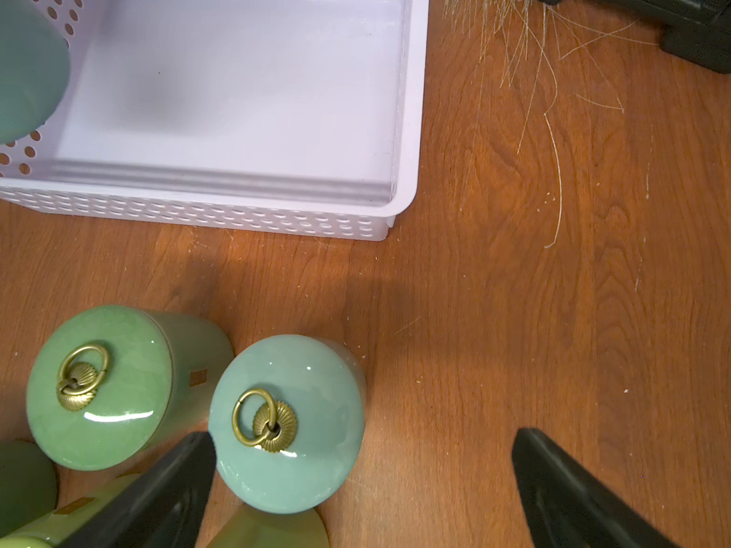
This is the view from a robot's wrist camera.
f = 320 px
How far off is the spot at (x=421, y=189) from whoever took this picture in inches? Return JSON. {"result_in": 10.5}
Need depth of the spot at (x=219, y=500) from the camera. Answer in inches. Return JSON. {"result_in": 9.1}
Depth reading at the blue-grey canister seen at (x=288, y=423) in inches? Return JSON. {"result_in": 5.8}
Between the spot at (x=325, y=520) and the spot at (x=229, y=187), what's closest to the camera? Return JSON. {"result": "spot at (x=325, y=520)"}
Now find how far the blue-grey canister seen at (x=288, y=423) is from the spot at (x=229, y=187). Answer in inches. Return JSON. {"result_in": 7.9}
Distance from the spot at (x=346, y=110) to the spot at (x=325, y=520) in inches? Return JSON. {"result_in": 12.0}
